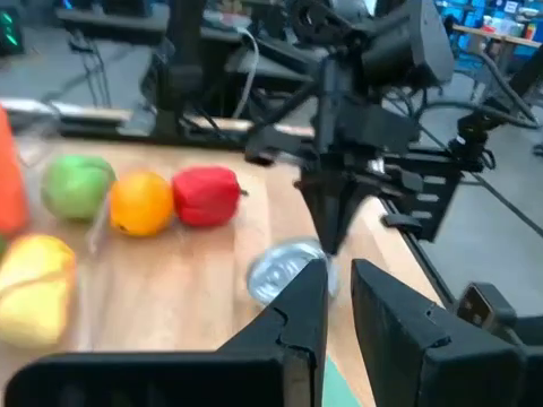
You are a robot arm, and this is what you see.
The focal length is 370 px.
From the viewpoint of this photo, the spot at (445, 183) is 29.5 in away.
The spot at (145, 96) lies at roughly 26.2 in from the camera.
Of the spot at (282, 208) and the spot at (101, 54), the more distant from the viewpoint is the spot at (101, 54).
From where the picture was taken, the spot at (466, 249) is about 81.0 in away.
